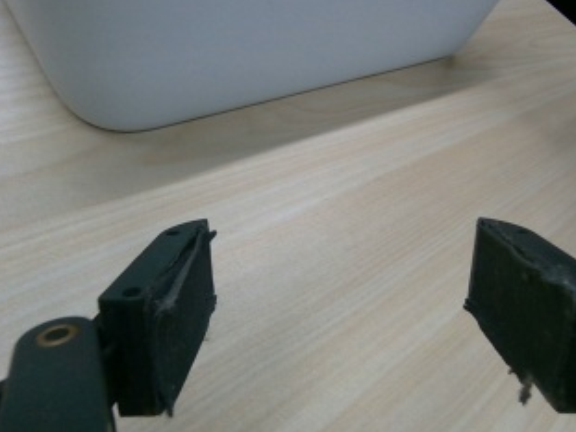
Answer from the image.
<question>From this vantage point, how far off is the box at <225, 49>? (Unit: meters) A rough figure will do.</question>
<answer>0.17 meters</answer>
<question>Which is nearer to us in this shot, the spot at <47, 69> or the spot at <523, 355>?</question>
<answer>The spot at <523, 355></answer>
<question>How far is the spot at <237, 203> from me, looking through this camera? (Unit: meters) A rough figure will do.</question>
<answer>0.19 meters</answer>
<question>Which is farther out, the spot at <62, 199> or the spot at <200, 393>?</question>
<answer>The spot at <62, 199></answer>
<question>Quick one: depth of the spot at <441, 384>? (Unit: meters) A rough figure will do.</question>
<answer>0.17 meters</answer>
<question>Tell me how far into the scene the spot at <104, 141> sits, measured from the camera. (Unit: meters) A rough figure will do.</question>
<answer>0.18 meters</answer>
